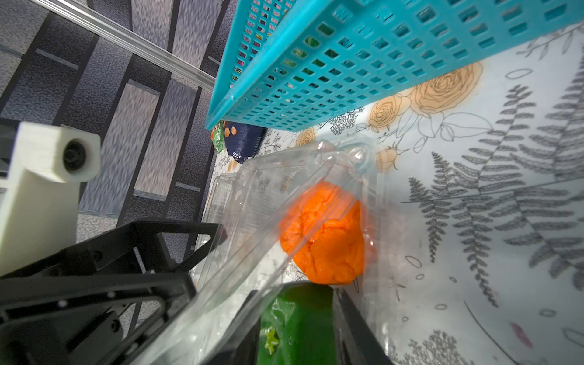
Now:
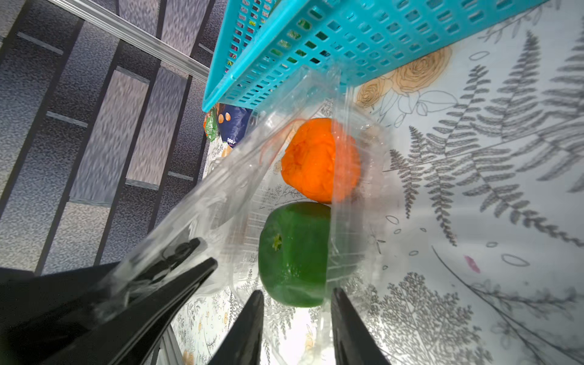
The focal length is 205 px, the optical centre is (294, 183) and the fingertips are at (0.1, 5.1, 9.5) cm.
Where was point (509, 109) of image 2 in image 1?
[563, 141]
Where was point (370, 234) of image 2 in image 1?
[386, 274]
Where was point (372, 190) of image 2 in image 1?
[389, 223]
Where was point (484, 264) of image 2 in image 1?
[538, 337]
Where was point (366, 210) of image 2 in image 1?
[382, 246]
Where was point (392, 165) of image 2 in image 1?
[412, 196]
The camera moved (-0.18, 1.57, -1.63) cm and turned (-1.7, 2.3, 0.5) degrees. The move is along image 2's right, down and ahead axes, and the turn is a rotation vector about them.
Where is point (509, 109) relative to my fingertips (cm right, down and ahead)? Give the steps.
Match in image 1: (563, 141)
Lens distortion: small
With the camera's turn undone = (563, 141) rotated by (1.7, -2.3, -0.5) degrees = (543, 135)
Parallax in x = 543 − 509 = 34 px
Pixels from centre = 543 − 294 = 249 px
Depth = (focal length × move right − pixels from centre × move ahead) / parallax = (205 × (-0.18) − 249 × (-1.63)) / 34 = (-36.9 − (-405.87)) / 34 = 368.97 / 34 = 10.9 cm
Right of the camera ≈ 11.5 cm
Down from the camera ≈ -3.7 cm
Offset = (right, down, depth) − fingertips = (11.5, -3.7, 10.9) − (0.1, 5.1, 9.5) = (11.4, -8.8, 1.4) cm
Would closing now pinch that exact spot? no
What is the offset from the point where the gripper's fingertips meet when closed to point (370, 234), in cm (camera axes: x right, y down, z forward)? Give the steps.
Match in image 1: (386, 274)
Lens distortion: small
With the camera's turn undone = (386, 274) rotated by (1.7, -2.3, -0.5) degrees = (376, 265)
Parallax in y = 265 − 234 = 31 px
Pixels from centre = 265 − 183 = 82 px
Depth = (focal length × move down − pixels from centre × move ahead) / parallax = (205 × 1.57 − 82 × (-1.63)) / 31 = (321.85 − (-133.66)) / 31 = 455.51 / 31 = 14.7 cm
Right of the camera ≈ 5.4 cm
Down from the camera ≈ 3.4 cm
Offset = (right, down, depth) − fingertips = (5.4, 3.4, 14.7) − (0.1, 5.1, 9.5) = (5.3, -1.7, 5.2) cm
Would closing now pinch that exact spot? no
